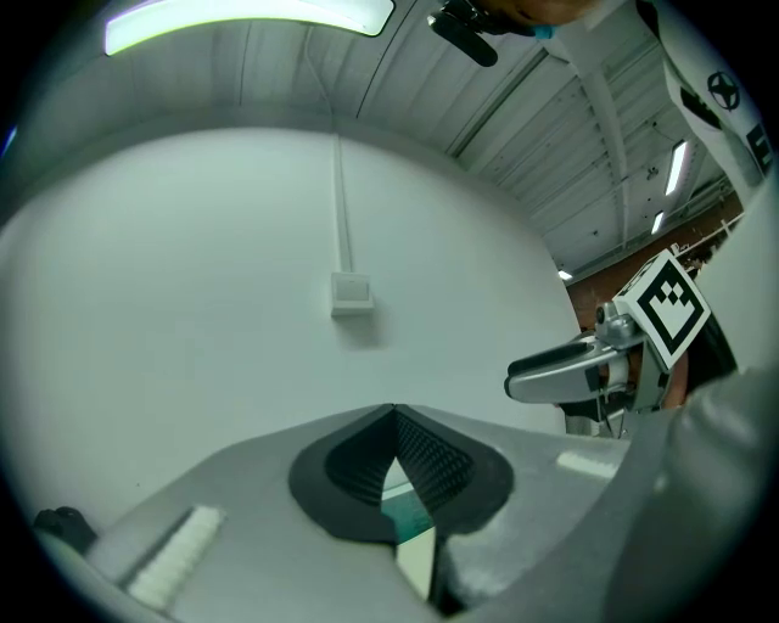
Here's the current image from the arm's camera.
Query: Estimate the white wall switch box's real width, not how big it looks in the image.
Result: Around 8.1 centimetres, I'd say.
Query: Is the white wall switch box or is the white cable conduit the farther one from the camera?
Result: The white cable conduit is further away.
